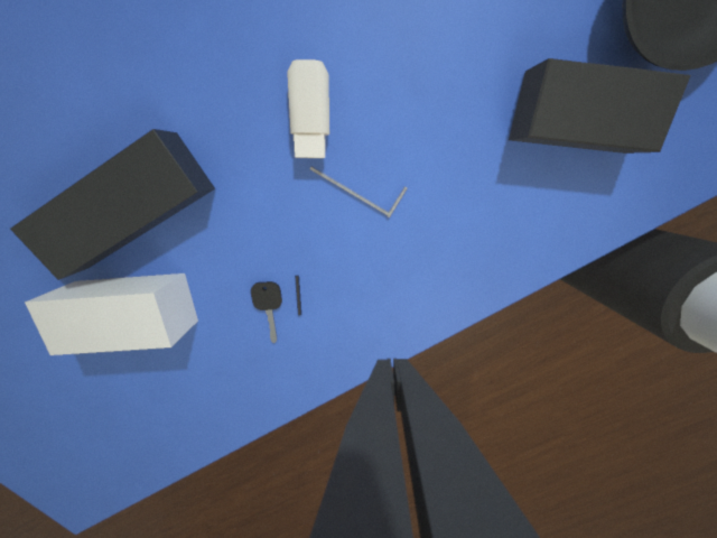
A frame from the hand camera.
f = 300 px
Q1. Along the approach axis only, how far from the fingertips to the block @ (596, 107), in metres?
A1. Looks like 0.102 metres.

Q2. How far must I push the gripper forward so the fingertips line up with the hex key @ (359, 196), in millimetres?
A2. The hex key @ (359, 196): 129 millimetres.

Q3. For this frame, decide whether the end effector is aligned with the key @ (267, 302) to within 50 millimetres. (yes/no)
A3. No

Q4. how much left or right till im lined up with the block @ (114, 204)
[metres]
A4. It comes to 0.179 metres to the left.

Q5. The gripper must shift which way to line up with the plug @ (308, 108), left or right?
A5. Left for the plug @ (308, 108).

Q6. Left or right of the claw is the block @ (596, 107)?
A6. Confirmed: right.

